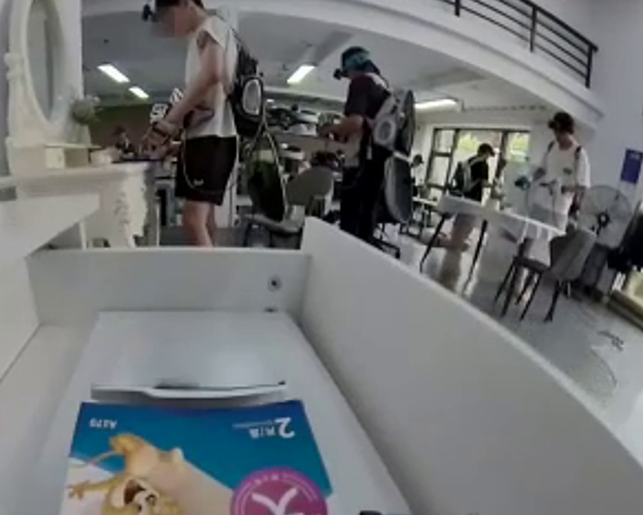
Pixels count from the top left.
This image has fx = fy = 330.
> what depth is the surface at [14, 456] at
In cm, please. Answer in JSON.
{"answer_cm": 10.8}
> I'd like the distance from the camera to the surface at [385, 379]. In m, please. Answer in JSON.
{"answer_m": 0.210}
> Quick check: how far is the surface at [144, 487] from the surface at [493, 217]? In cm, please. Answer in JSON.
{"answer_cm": 321.2}
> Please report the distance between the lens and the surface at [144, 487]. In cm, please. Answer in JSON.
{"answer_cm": 7.0}
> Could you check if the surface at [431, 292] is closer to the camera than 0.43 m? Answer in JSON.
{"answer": true}
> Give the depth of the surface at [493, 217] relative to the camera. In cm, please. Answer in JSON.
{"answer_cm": 289.5}
